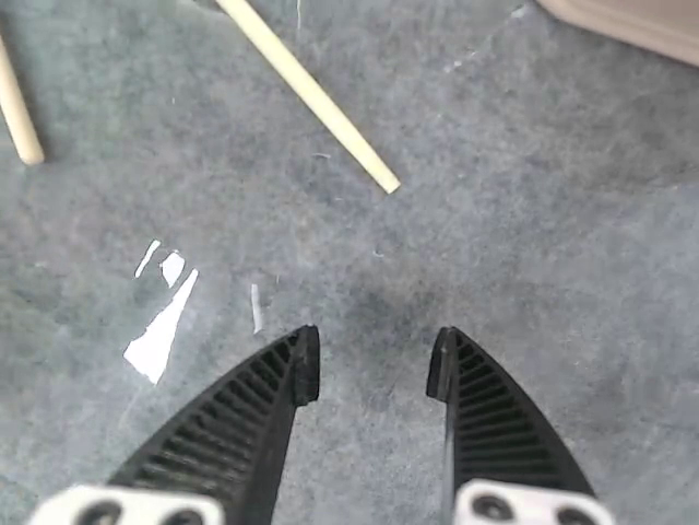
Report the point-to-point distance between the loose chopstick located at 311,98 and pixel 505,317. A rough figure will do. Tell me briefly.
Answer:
Around 82 mm, point to point.
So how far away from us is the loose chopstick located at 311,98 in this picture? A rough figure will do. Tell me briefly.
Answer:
Estimated at 133 mm.
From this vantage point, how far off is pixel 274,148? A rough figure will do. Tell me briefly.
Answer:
I'd estimate 138 mm.
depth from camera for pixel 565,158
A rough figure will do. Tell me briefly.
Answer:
134 mm from the camera.
